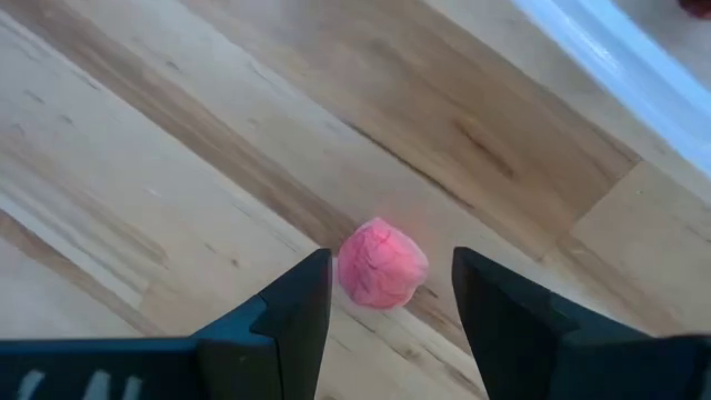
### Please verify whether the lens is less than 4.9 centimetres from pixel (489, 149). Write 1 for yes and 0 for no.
0

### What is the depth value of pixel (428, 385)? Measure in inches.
5.5

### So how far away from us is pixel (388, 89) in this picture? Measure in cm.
11.4

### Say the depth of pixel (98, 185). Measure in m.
0.149

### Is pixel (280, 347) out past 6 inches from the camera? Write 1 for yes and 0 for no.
0

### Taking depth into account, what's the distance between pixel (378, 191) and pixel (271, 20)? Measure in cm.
6.6

